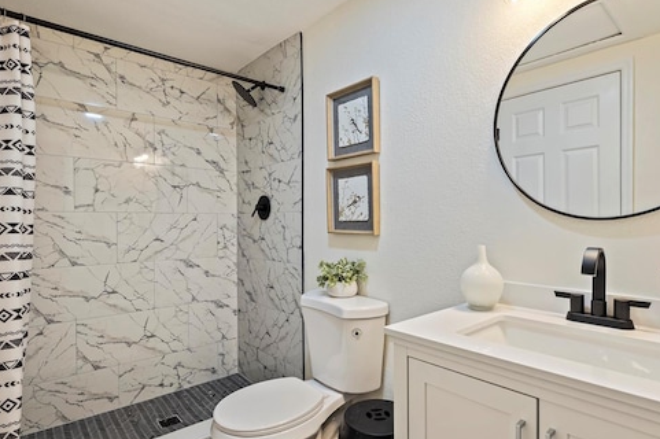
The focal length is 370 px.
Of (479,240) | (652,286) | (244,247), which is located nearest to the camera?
(652,286)

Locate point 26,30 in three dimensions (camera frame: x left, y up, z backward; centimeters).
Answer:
(130, 81, -164)

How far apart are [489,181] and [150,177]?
6.90 feet

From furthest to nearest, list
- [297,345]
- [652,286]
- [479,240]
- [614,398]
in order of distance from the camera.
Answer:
1. [297,345]
2. [479,240]
3. [652,286]
4. [614,398]

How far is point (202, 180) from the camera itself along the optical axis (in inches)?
105

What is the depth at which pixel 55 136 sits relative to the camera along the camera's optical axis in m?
2.16

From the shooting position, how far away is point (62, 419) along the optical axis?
214cm

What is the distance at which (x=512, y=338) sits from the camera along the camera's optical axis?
1.13m

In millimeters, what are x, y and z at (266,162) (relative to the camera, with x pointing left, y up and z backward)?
(416, 381, -2483)

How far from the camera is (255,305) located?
2.58 metres

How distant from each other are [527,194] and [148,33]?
7.33ft

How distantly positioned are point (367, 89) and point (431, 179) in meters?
0.58

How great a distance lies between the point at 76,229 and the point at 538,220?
2.41 meters

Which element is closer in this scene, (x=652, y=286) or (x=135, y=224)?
(x=652, y=286)

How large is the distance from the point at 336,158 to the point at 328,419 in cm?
124

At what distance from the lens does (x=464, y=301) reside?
1365 mm

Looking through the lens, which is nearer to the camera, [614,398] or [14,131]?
[614,398]

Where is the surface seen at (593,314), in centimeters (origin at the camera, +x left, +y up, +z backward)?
(-75, -27, -100)

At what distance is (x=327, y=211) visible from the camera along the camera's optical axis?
1978 millimetres

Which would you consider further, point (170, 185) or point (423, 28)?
point (170, 185)

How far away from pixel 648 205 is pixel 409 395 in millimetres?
839

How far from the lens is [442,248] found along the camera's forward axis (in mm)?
1436

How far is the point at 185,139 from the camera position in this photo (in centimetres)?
259
